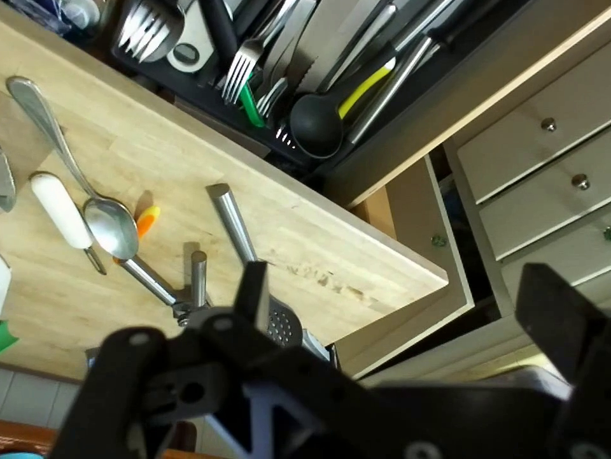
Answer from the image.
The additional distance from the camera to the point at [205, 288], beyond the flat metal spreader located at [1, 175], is 14.1 cm.
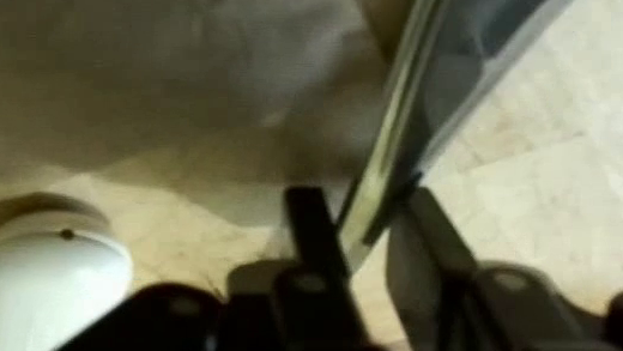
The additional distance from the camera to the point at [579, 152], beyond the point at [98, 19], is 4.6 cm.
